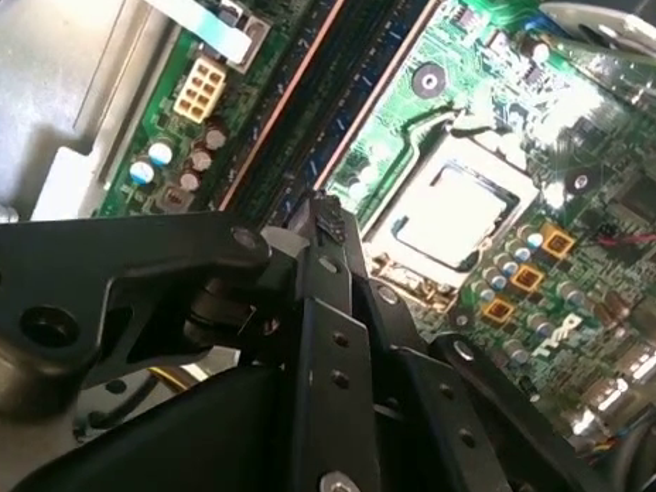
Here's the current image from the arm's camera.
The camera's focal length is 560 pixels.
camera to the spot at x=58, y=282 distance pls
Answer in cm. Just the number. 7.4
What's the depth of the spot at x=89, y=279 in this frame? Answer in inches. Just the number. 3.1
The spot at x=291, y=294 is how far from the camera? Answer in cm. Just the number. 10.6
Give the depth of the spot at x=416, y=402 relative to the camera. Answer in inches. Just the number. 3.5
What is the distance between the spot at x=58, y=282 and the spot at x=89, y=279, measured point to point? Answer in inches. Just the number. 0.2
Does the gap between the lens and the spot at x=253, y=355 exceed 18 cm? no
